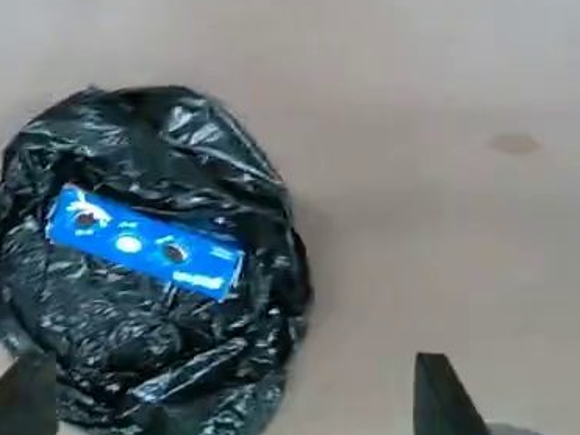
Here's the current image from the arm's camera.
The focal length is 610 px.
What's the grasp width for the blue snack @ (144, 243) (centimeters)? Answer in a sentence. The estimated width of the blue snack @ (144, 243) is 5.2 centimeters.
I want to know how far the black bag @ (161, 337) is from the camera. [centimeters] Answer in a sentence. The estimated depth of the black bag @ (161, 337) from the camera is 63.9 centimeters.
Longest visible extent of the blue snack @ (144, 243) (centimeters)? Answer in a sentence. The estimate for the length of the blue snack @ (144, 243) is 18.2 centimeters.
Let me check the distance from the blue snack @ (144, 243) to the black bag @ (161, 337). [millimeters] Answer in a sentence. The distance of the blue snack @ (144, 243) from the black bag @ (161, 337) is about 135 millimeters.
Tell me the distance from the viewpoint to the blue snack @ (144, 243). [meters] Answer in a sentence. The camera is separated from the blue snack @ (144, 243) by 0.560 meters.
